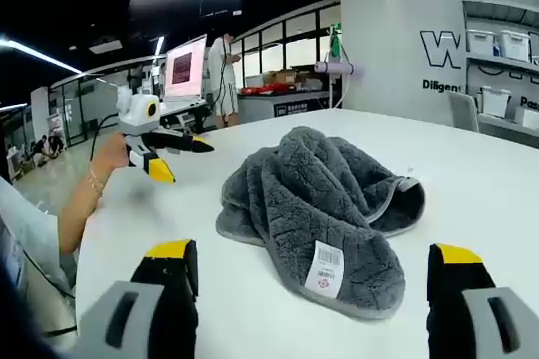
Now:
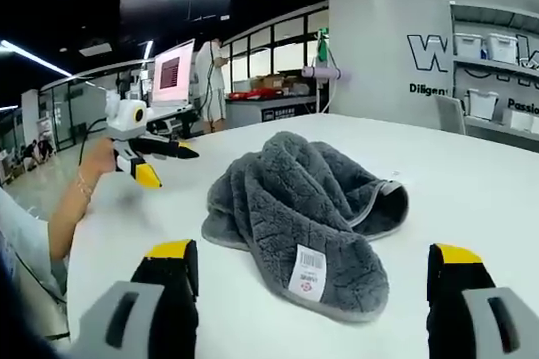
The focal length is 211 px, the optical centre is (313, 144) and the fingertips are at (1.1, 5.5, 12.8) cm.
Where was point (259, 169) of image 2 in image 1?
[276, 164]
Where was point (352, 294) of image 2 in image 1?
[369, 291]
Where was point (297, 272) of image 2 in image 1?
[315, 268]
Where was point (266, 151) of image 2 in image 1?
[284, 146]
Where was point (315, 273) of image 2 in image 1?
[333, 269]
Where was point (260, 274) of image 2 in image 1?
[276, 270]
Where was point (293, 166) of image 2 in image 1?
[312, 161]
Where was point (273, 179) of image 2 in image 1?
[291, 174]
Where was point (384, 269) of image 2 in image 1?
[401, 267]
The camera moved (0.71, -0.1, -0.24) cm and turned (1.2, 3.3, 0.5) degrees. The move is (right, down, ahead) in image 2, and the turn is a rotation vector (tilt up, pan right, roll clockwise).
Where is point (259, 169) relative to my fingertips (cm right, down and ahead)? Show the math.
In image 1: (276, 164)
Lens distortion: small
Corrected for the turn = (276, 164) rotated by (-1.2, -3.3, -0.5) degrees = (263, 169)
Disparity in x = 263 - 259 = 4 px, too small to triangulate
Depth ≈ 22.5 cm
Right of the camera ≈ -6.0 cm
Down from the camera ≈ 2.7 cm
Offset = (right, down, depth) - fingertips = (-6.0, 2.7, 22.5) - (1.1, 5.5, 12.8) = (-7.1, -2.8, 9.7) cm
Would the fingertips close on that exact spot? no
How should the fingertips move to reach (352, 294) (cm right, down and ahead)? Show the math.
In image 1: (369, 291)
Lens distortion: too large to triangulate
Depth ≈ 14.8 cm
Right of the camera ≈ 3.4 cm
Down from the camera ≈ 13.1 cm
Offset = (right, down, depth) - fingertips = (3.4, 13.1, 14.8) - (1.1, 5.5, 12.8) = (2.3, 7.6, 2.0) cm
Would the fingertips close on that exact spot? no
